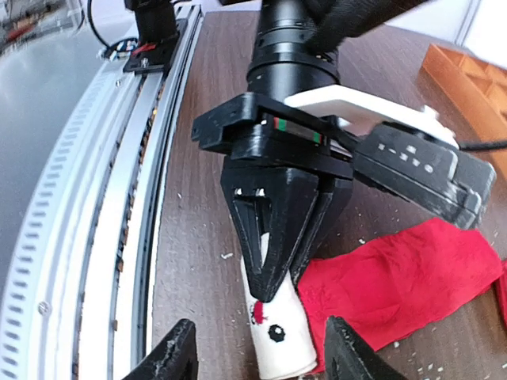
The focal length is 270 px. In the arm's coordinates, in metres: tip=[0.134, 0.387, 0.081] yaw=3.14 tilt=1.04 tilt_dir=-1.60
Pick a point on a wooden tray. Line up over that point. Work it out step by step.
Wooden tray: at (465, 81)
Going straight down, the gripper lands at: (257, 341)
Error right in the picture ≈ 0.303 m
Error up in the picture ≈ 0.279 m
Picture right, in the arm's axes = (cos(yaw), sin(yaw)) = (cos(3.14), sin(3.14)) = (-1.000, 0.002)
Picture up, in the arm's axes = (-sin(yaw), cos(yaw)) = (-0.002, -1.000)
Move = error right · picture right + error up · picture up = 0.303 · (-1.000, 0.002) + 0.279 · (-0.002, -1.000) = (-0.304, -0.278) m
Target = tip + move = (0.134, 0.387) + (-0.304, -0.278) = (-0.170, 0.109) m
Length of the move = √((-0.304)² + (-0.278)²) = 0.412 m
Lined up before the move (within 0.02 m)? 0.412 ≥ 0.02, so no
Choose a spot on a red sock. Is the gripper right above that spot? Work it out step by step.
Red sock: at (410, 277)
Going straight down, the gripper lands at: (257, 341)
Error right in the picture ≈ 0.107 m
Error up in the picture ≈ 0.033 m
Picture right, in the arm's axes = (cos(yaw), sin(yaw)) = (cos(3.14), sin(3.14)) = (-1.000, 0.002)
Picture up, in the arm's axes = (-sin(yaw), cos(yaw)) = (-0.002, -1.000)
Move = error right · picture right + error up · picture up = 0.107 · (-1.000, 0.002) + 0.033 · (-0.002, -1.000) = (-0.107, -0.033) m
Target = tip + move = (0.134, 0.387) + (-0.107, -0.033) = (0.027, 0.354) m
Length of the move = √((-0.107)² + (-0.033)²) = 0.112 m
Lined up (within 0.02 m)? 0.112 ≥ 0.02, so no
